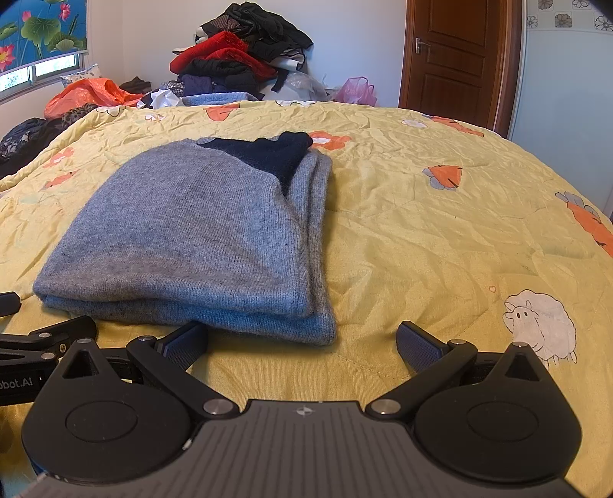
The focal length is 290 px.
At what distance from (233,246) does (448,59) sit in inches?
99.40

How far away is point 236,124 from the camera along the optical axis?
1.635 feet

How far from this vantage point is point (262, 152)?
0.843ft

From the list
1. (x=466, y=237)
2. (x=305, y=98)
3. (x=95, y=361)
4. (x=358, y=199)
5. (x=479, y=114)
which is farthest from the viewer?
(x=479, y=114)

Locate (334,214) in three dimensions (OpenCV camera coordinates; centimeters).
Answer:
(2.6, -3.5, 23.6)

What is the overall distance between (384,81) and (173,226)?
2393mm

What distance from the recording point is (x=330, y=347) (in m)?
0.139

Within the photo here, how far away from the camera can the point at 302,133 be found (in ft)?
0.945

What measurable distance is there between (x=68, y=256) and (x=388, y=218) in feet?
0.843

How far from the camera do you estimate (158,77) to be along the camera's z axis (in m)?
2.083

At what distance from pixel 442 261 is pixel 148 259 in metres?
0.199

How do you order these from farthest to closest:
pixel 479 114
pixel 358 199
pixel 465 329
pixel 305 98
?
pixel 479 114 → pixel 305 98 → pixel 358 199 → pixel 465 329

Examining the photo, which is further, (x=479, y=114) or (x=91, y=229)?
(x=479, y=114)

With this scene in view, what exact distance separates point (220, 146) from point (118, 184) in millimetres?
136

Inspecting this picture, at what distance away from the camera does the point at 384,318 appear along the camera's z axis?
0.497 feet

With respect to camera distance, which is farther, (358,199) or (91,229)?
(358,199)

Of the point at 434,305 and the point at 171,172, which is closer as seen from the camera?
the point at 434,305

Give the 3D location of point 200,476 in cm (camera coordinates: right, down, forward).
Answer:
(-1.7, 3.7, 3.5)

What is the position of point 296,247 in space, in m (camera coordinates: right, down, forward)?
(-0.004, -0.004, 0.149)

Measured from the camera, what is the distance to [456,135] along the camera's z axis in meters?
0.511

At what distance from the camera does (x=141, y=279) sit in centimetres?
13.3

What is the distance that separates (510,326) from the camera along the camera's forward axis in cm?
14.2

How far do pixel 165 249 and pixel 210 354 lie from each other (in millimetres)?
74
